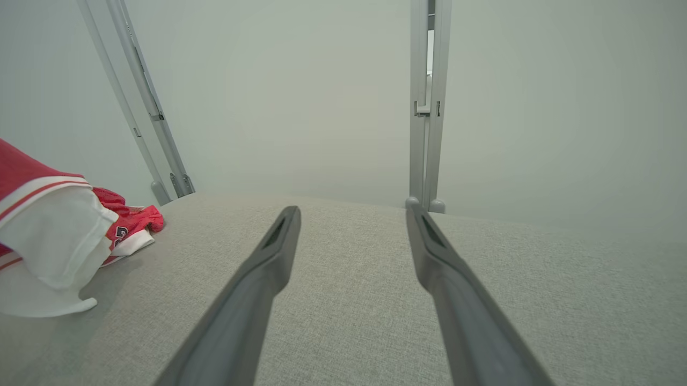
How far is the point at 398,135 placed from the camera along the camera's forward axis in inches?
27.33

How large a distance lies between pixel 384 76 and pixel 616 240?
529 millimetres

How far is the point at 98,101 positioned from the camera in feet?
2.793

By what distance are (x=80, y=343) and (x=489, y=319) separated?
41.7 centimetres

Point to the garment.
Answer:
(54, 236)

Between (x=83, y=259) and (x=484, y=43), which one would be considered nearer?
(x=83, y=259)

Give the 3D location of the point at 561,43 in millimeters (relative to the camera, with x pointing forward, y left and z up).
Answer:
(486, -408, 281)

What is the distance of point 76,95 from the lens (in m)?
0.796

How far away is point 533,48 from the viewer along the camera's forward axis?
19.97 inches

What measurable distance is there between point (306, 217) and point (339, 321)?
21.6cm

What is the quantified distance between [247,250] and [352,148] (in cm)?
46.3

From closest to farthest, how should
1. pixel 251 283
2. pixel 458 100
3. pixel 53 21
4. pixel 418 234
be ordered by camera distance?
pixel 251 283 → pixel 418 234 → pixel 458 100 → pixel 53 21

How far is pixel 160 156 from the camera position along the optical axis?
3.517 feet

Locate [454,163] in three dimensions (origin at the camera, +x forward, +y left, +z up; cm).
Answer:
(66.7, -27.7, 7.2)

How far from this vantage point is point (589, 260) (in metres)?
0.313

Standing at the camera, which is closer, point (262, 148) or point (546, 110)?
point (546, 110)

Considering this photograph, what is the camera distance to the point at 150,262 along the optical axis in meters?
0.385

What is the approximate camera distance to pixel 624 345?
0.215 meters
